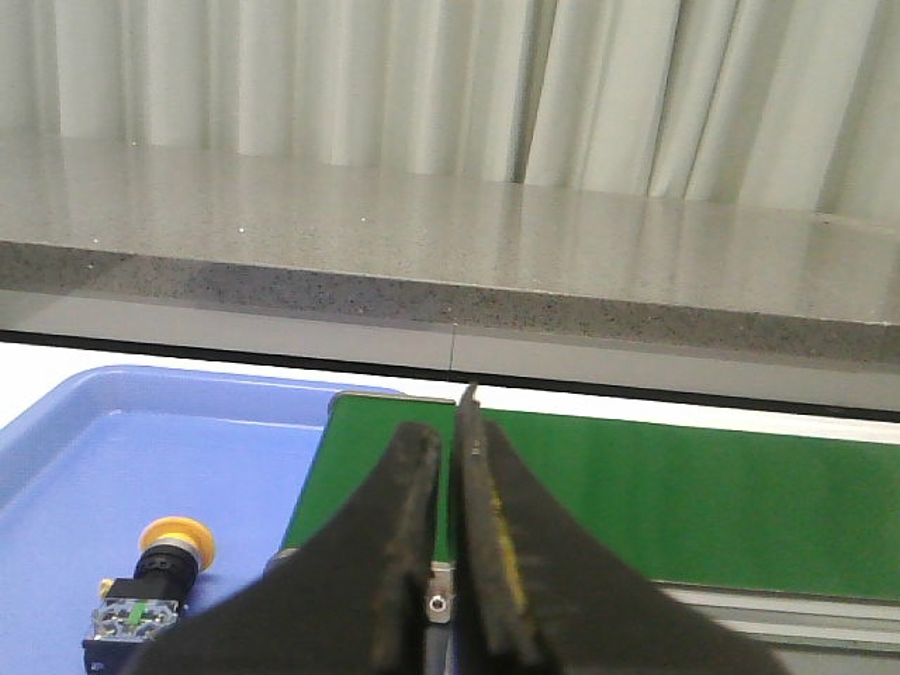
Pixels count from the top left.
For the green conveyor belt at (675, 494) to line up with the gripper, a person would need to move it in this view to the left.
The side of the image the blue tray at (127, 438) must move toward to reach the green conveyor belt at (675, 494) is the right.
